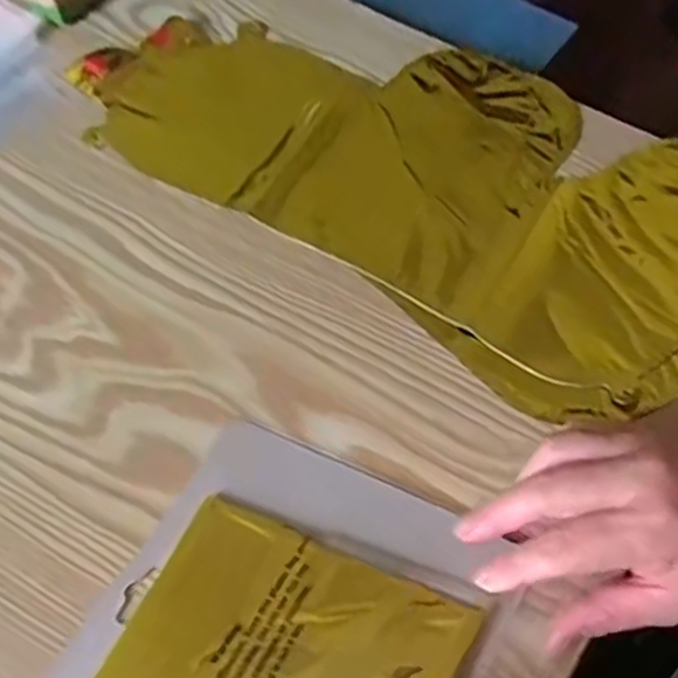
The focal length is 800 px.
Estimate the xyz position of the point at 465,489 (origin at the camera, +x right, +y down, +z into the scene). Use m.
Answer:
(0.061, 0.072, 0.371)

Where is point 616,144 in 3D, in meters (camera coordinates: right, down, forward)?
(0.173, -0.118, 0.500)

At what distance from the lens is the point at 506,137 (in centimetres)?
51.0

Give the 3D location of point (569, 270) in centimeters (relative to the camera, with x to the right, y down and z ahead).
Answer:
(13.0, -3.8, 44.4)

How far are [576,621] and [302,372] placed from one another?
18.9 centimetres

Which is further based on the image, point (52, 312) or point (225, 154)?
point (225, 154)

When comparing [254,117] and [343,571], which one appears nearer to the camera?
[343,571]

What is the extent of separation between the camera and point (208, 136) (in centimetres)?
52.2

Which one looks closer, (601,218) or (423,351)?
(423,351)

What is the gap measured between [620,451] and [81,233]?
323 millimetres

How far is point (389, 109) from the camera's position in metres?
0.52

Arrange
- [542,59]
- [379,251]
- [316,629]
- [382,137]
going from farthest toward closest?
1. [542,59]
2. [382,137]
3. [379,251]
4. [316,629]

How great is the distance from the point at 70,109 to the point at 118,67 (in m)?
0.04

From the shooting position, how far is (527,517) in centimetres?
31.1

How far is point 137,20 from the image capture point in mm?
598

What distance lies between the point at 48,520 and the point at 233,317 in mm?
136

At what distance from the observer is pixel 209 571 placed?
0.35m

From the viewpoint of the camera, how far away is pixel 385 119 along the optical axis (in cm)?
51.8

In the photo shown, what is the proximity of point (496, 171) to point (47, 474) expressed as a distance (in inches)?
11.76

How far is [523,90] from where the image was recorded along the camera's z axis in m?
0.53

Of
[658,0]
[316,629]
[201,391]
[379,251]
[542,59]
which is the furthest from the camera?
[658,0]

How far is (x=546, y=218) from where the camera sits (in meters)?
0.47

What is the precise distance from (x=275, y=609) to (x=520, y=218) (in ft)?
0.86
